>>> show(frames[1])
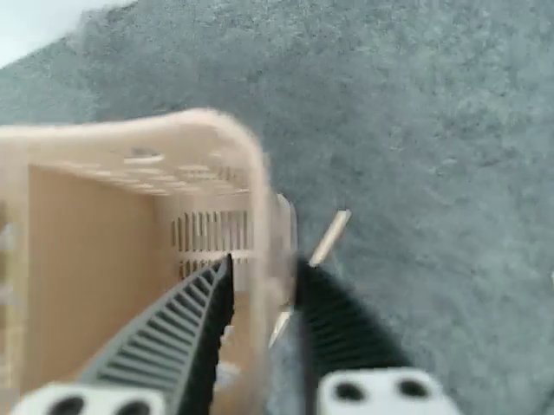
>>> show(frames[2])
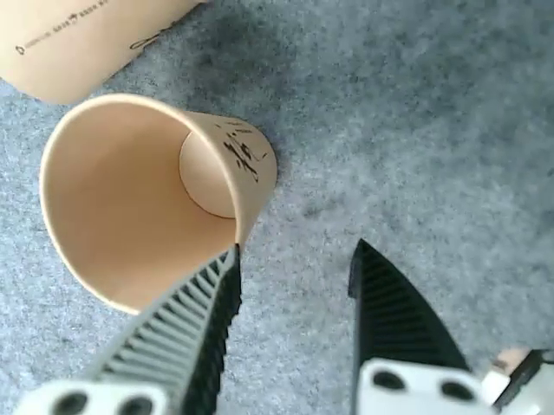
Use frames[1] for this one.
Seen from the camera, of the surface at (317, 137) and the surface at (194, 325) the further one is the surface at (317, 137).
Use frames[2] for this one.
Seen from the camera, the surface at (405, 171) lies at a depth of eighteen centimetres.
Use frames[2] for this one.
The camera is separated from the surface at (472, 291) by nineteen centimetres.
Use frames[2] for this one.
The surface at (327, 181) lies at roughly eighteen centimetres from the camera.
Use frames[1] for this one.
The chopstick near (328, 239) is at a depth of twenty-one centimetres.
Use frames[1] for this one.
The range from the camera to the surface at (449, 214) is twenty-one centimetres.
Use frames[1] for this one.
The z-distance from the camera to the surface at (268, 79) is twenty-one centimetres.
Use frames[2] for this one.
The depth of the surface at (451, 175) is eighteen centimetres.
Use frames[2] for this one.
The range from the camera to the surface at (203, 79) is seventeen centimetres.
